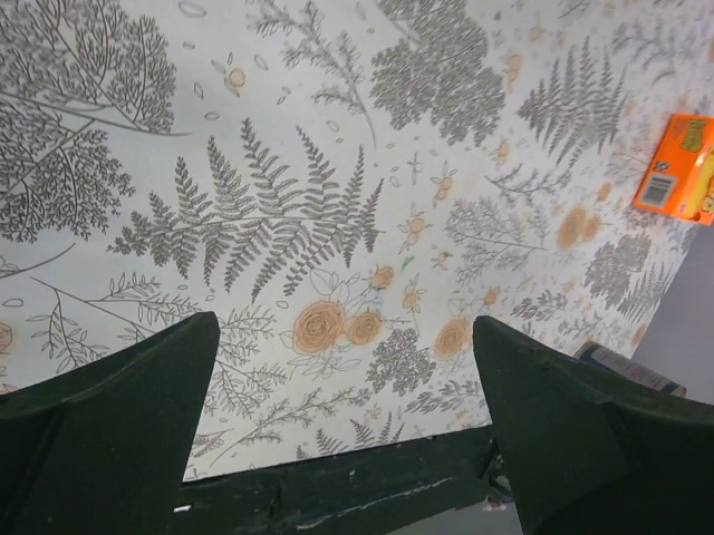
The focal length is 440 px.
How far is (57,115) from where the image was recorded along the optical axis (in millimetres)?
172

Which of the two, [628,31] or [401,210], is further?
[628,31]

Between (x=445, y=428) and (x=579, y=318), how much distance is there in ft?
0.735

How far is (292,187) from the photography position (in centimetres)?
24.3

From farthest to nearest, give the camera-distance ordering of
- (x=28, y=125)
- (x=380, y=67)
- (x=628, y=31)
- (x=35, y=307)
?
(x=628, y=31)
(x=380, y=67)
(x=35, y=307)
(x=28, y=125)

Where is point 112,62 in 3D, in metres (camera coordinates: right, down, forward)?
(-0.096, -0.085, 0.175)

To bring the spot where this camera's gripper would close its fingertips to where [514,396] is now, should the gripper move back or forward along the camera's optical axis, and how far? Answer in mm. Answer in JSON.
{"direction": "back", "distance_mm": 36}

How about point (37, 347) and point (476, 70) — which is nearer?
point (37, 347)

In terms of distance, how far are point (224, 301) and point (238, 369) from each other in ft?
0.162

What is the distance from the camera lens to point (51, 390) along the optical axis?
0.261 ft

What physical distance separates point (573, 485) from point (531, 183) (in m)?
0.324

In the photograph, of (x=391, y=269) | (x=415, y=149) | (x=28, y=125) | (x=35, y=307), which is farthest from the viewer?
(x=391, y=269)

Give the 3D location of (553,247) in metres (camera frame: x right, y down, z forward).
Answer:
(0.202, -0.023, 0.427)

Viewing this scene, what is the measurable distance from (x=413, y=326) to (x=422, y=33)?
0.206m

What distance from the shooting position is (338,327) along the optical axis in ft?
0.993

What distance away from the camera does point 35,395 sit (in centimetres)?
7.7

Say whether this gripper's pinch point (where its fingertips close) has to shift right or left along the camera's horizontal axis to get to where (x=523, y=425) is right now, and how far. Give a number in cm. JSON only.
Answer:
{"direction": "right", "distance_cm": 4.5}

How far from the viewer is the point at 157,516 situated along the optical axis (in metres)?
0.104

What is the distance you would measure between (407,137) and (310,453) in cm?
24.3

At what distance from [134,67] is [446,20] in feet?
0.586

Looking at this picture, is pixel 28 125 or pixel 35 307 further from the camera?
pixel 35 307

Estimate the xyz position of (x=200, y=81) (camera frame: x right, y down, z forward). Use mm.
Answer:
(-67, -86, 196)

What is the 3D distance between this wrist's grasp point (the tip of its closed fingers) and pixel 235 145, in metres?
0.118

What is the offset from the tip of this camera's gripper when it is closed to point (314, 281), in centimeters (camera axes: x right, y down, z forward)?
(-2.0, -1.2, 12.7)

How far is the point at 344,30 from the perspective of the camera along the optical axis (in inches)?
8.84

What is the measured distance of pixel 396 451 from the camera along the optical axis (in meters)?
0.409

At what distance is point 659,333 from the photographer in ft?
2.328
